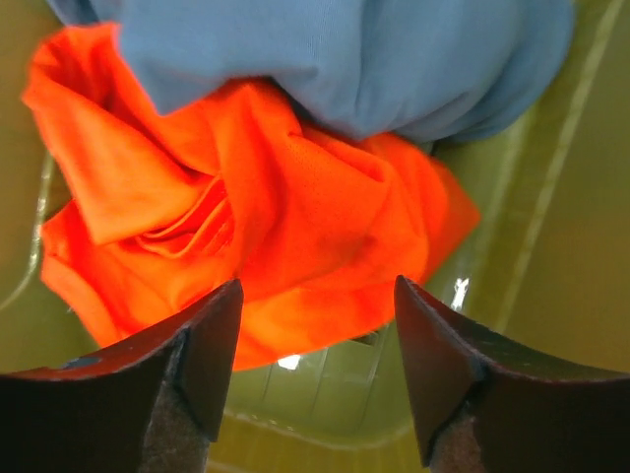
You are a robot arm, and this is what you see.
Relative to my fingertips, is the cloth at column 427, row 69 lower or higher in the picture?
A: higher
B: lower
A
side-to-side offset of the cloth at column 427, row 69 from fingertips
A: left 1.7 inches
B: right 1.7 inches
B
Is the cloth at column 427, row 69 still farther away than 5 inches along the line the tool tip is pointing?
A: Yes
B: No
B
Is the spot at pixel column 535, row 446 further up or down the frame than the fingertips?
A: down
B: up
A
